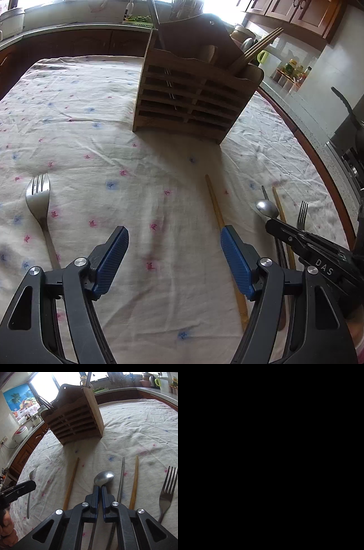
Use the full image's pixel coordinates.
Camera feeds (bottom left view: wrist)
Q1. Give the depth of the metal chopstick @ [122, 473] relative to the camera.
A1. The depth is 13.0 centimeters.

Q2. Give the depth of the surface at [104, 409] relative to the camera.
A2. The depth is 37.3 centimeters.

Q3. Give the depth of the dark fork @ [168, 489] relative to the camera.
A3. The depth is 7.5 centimeters.

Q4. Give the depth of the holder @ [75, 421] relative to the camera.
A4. The depth is 19.8 centimeters.

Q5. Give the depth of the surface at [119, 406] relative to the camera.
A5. The depth is 34.3 centimeters.

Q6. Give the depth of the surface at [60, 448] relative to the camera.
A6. The depth is 27.2 centimeters.

